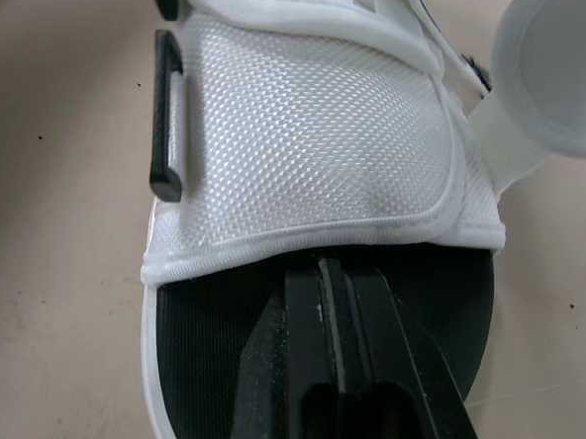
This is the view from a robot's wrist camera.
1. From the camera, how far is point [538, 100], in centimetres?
9.4
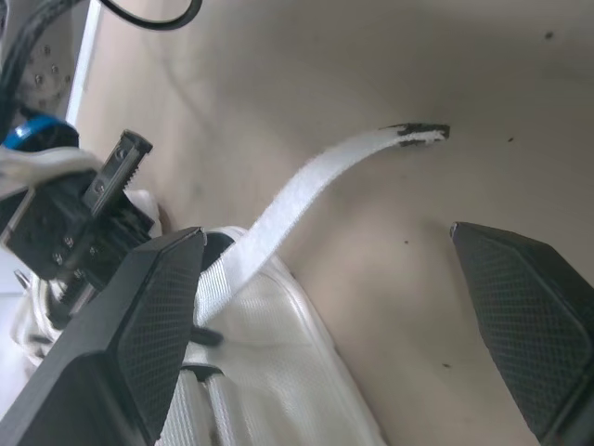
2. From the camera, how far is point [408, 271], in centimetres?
11.5
